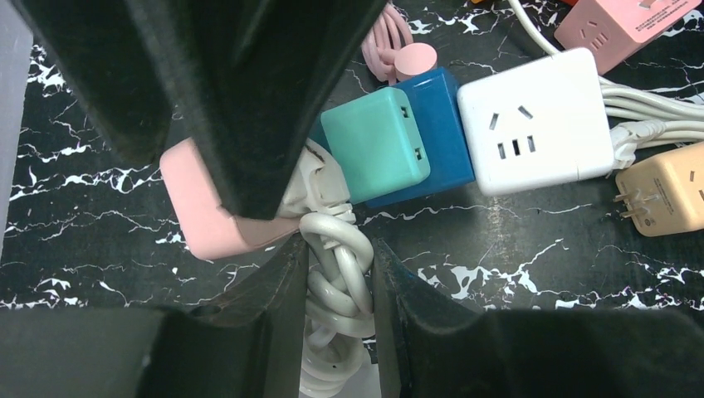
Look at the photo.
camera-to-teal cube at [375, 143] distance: 14.0 cm.
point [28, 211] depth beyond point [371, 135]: 23.3 cm.
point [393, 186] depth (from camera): 14.3 cm.
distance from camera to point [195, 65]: 6.0 cm.
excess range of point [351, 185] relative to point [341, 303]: 2.4 cm.
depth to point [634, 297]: 28.4 cm.
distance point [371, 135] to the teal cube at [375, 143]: 0.3 cm.
